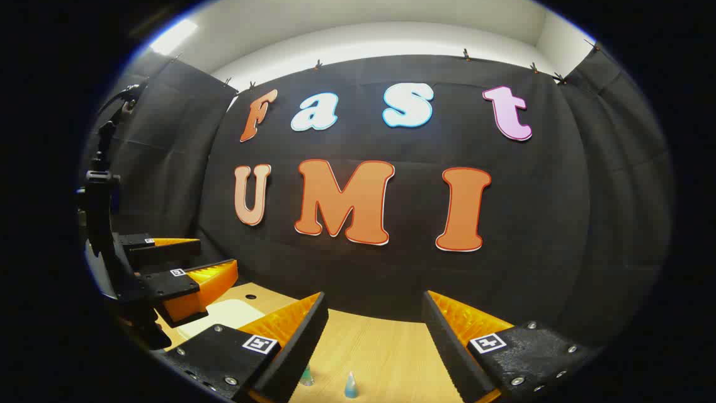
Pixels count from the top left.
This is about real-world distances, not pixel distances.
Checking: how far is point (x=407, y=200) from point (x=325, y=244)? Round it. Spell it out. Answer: thirty-three centimetres
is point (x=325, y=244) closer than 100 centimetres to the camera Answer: yes
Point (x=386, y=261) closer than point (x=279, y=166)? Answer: yes
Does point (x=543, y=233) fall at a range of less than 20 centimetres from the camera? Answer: no
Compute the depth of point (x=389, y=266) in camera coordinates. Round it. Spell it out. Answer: sixty-two centimetres
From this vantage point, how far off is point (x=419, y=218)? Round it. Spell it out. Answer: fifty-nine centimetres
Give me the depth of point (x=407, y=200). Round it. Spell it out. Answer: sixty centimetres
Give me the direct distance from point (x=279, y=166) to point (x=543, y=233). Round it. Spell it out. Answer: one hundred four centimetres
